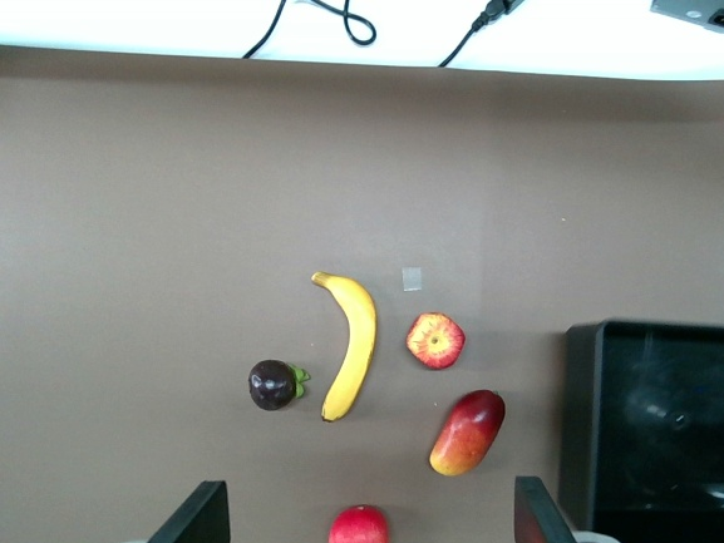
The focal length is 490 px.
Q1. How far is the fingertip position from the mango at (468, 434)?
A1. about 44.6 cm

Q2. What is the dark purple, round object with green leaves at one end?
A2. It looks like a mangosteen.

Q3. Given the gripper's current pointing direction, how far ahead of the fingertips is the apple at (436, 340)?
A3. about 41.9 cm

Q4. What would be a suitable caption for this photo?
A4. Several pieces of fruit are laid out on a brown surface in front of a robot gripper.

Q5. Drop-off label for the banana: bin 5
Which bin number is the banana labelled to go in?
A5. The banana is labelled to go in bin 5.

Q6. Is the apple at (436, 340) on the gripper's right or left side?
A6. right

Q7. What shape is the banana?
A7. It is long and curved, like a crescent.

